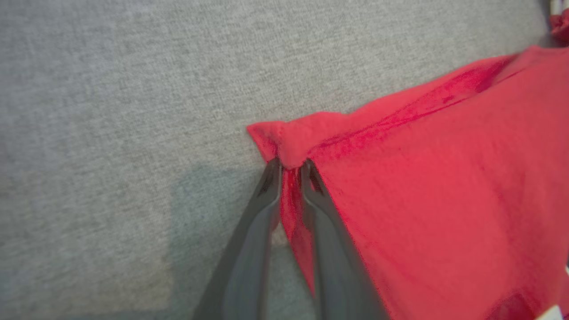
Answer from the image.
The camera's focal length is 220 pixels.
The estimated depth of the point at (106, 46) from the camera is 83 mm.
Measured in 3D, the distance from the point at (521, 32) to the point at (487, 124) is 86 mm.
Between the point at (521, 32) and the point at (140, 74), the object deeper in the scene is the point at (521, 32).
